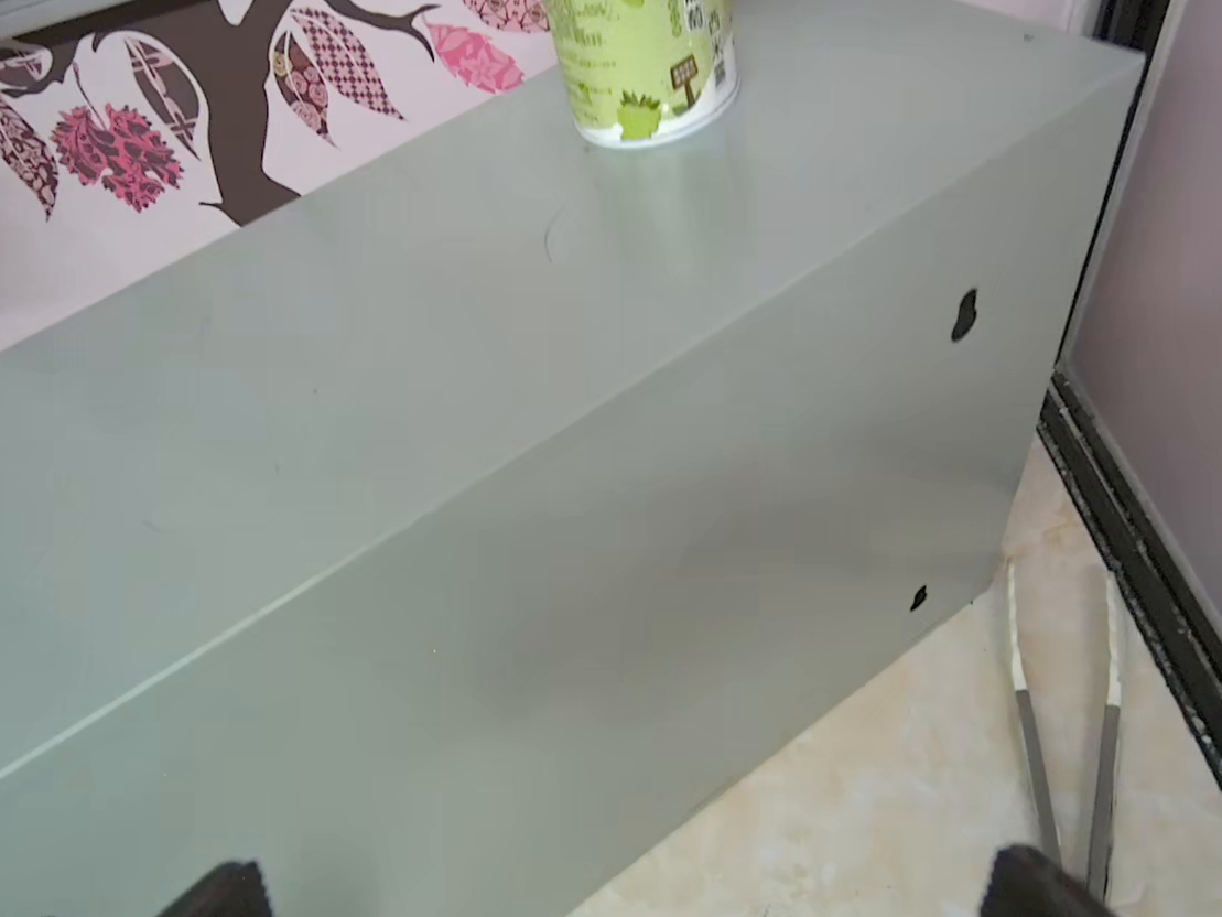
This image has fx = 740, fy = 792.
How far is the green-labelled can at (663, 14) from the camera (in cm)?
28.3
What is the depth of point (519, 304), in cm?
26.1
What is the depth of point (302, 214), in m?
0.336
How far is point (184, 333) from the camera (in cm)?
29.8
